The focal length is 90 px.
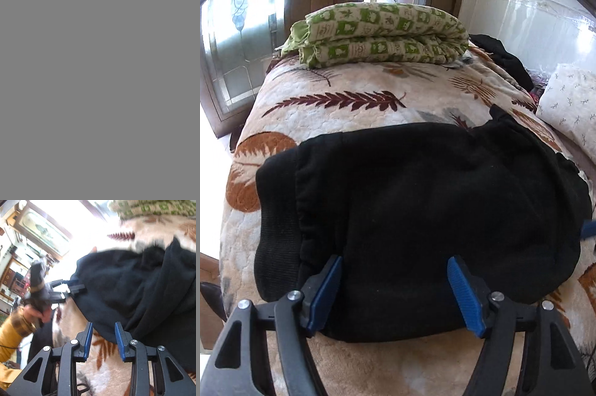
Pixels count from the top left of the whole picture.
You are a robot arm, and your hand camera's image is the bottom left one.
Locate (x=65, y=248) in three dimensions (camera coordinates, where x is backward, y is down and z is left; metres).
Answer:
(-1.870, -1.167, 0.771)

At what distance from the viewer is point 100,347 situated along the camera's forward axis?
0.164m

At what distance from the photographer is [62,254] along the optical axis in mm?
2020

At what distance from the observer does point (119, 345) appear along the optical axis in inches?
3.03

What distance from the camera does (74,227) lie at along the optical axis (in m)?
1.562

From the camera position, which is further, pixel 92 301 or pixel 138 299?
pixel 92 301

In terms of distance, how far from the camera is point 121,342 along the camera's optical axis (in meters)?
0.075

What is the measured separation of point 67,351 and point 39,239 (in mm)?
2511

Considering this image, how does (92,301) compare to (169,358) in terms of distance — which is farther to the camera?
(92,301)

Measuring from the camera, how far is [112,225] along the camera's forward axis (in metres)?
0.385

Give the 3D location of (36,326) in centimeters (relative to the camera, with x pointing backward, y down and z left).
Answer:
(-21.3, 7.8, 17.4)

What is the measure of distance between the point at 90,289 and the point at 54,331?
17.9cm

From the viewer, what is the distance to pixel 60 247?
1864 millimetres

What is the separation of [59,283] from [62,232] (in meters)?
1.972

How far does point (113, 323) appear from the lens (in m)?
0.161

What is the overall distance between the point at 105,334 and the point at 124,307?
0.061m

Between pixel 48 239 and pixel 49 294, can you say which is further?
pixel 48 239
